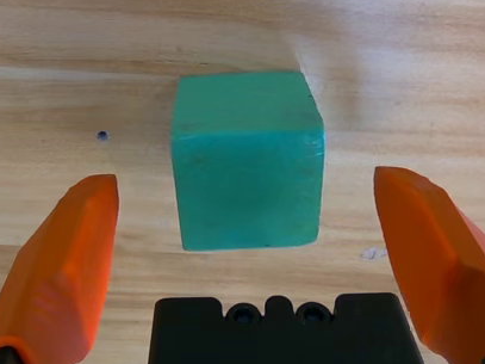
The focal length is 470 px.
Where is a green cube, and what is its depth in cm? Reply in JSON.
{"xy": [248, 160], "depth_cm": 12.3}
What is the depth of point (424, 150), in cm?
17.0
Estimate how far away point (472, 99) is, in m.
0.16
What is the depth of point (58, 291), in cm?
9.3
